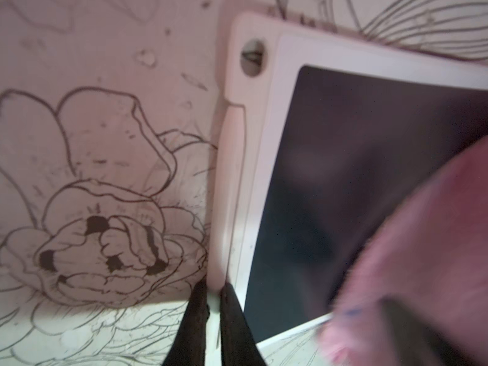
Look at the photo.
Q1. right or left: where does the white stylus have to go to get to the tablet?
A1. right

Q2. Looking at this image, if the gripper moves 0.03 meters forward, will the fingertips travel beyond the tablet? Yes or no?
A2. yes

